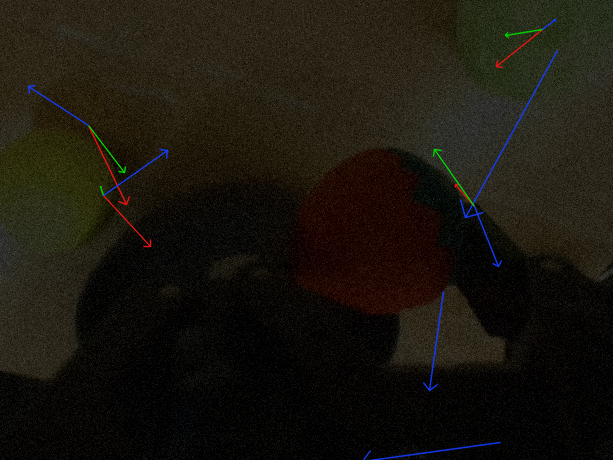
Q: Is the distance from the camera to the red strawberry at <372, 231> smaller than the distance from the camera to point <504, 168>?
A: yes
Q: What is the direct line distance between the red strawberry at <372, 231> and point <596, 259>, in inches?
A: They're about 10.2 inches apart.
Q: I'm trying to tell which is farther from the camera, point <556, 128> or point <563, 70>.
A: Point <556, 128> is deeper.
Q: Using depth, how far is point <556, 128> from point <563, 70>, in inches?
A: 3.2 inches
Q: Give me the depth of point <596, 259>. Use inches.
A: Its depth is about 13.5 inches.
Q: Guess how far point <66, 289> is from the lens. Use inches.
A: 13.4 inches from the camera.
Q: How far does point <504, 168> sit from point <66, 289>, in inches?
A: I get 10.6 inches.
